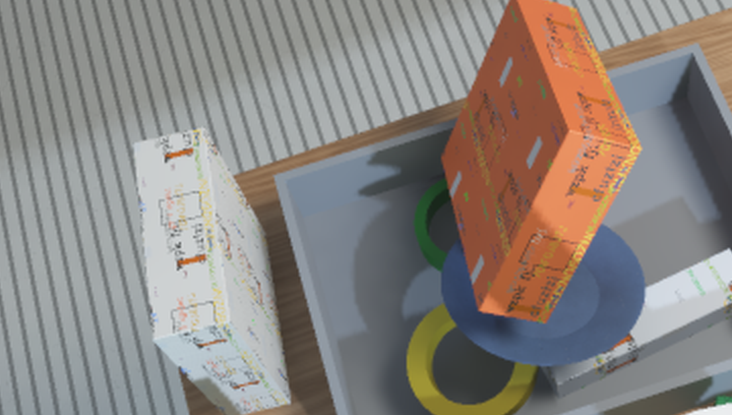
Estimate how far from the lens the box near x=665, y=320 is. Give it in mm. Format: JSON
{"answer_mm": 966}

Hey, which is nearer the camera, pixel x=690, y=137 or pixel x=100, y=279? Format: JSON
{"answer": "pixel x=690, y=137"}

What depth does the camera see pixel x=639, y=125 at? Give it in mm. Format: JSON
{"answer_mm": 1100}

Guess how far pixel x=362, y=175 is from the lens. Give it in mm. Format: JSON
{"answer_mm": 1081}

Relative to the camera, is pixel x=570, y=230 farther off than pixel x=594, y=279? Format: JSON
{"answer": false}

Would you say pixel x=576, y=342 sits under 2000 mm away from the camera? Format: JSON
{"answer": true}

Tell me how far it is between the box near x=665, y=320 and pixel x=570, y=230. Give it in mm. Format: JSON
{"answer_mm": 176}

